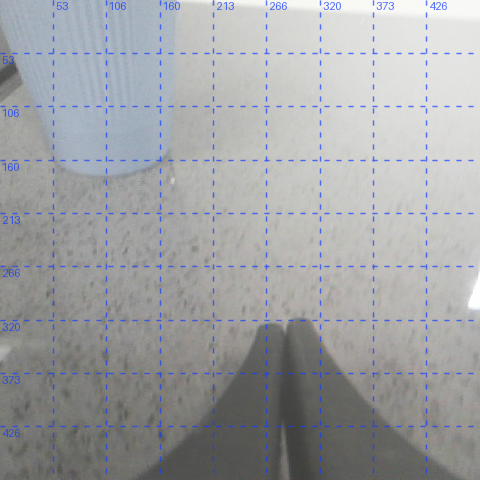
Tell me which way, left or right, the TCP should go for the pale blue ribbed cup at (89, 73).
left
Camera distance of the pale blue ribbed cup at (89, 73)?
21 centimeters
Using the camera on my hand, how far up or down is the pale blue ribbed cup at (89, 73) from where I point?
6 centimeters up
